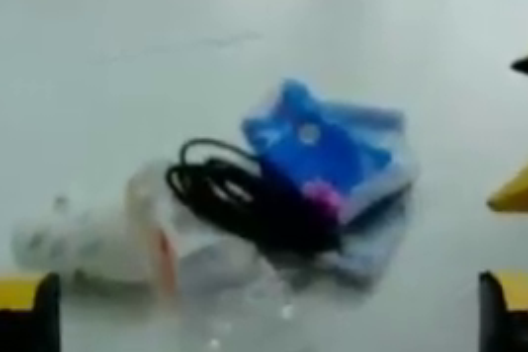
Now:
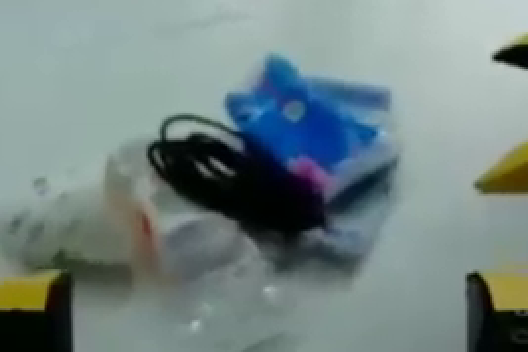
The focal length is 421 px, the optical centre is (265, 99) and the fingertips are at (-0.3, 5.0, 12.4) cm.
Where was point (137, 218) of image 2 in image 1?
[157, 240]
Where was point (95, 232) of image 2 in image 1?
[116, 252]
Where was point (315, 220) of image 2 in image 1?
[330, 242]
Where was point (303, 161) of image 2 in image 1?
[319, 184]
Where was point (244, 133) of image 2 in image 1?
[260, 158]
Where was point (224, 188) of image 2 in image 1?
[241, 212]
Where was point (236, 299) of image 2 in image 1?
[253, 319]
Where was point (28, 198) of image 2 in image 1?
[49, 217]
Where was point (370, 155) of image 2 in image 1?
[385, 179]
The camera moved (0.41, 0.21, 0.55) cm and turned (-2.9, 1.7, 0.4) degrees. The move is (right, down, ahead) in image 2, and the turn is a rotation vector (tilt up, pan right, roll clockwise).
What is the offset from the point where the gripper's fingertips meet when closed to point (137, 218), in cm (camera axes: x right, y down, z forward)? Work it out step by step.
Match in image 1: (157, 240)
Lens distortion: too large to triangulate
Estimated depth ≈ 23.6 cm
Right of the camera ≈ -7.6 cm
Down from the camera ≈ 7.1 cm
Offset = (right, down, depth) - fingertips = (-7.6, 7.1, 23.6) - (-0.3, 5.0, 12.4) = (-7.3, 2.1, 11.2) cm
Between the fingers? no
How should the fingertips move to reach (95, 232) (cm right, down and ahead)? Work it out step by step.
Match in image 1: (116, 252)
Lens distortion: too large to triangulate
Estimated depth ≈ 21.7 cm
Right of the camera ≈ -9.7 cm
Down from the camera ≈ 7.6 cm
Offset = (right, down, depth) - fingertips = (-9.7, 7.6, 21.7) - (-0.3, 5.0, 12.4) = (-9.4, 2.6, 9.3) cm
Between the fingers? no
